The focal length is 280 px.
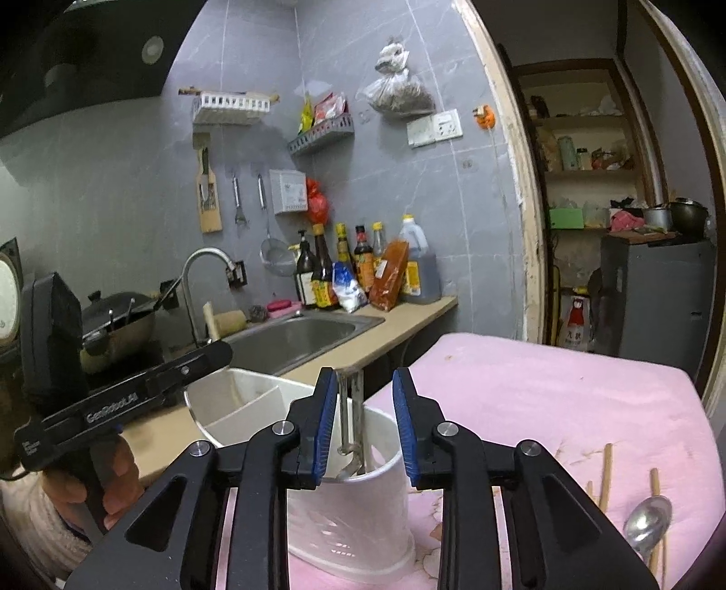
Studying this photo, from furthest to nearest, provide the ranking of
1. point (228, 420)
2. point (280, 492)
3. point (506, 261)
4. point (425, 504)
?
point (506, 261) > point (425, 504) > point (228, 420) > point (280, 492)

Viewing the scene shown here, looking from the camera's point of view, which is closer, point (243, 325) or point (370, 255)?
point (243, 325)

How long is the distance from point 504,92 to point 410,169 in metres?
0.382

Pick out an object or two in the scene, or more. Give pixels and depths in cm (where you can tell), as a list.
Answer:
- wok (118, 318)
- white utensil holder (350, 495): 9.5 cm
- metal spoon (647, 522)
- pink table (545, 386): 28.9 cm
- metal utensil (358, 417): 13.8 cm

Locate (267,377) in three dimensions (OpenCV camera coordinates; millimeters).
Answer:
(-73, 59, 207)

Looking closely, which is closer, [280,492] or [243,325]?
[280,492]

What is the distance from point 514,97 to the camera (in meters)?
0.529

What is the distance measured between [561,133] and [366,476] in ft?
7.104

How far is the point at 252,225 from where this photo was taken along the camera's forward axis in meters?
0.866

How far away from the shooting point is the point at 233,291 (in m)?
0.836

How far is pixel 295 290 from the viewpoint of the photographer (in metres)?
1.006

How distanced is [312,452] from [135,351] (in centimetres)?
59.5

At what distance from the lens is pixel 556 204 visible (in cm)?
147.7

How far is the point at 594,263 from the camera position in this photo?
1370 mm

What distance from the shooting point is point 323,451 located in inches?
3.01

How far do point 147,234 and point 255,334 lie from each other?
44.8cm

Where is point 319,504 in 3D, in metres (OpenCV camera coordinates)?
(-0.018, 0.088, 0.098)

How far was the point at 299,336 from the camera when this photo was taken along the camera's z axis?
0.851 meters
